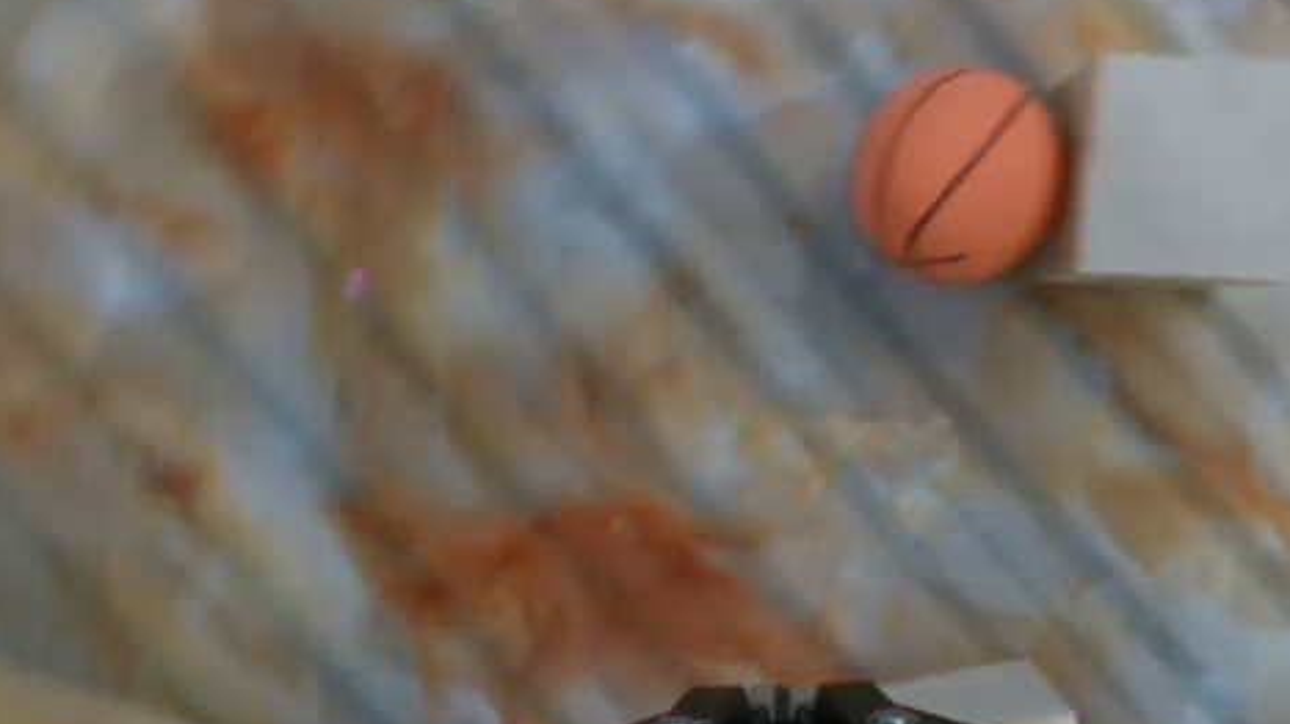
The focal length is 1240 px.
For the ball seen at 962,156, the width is 5.7 centimetres.
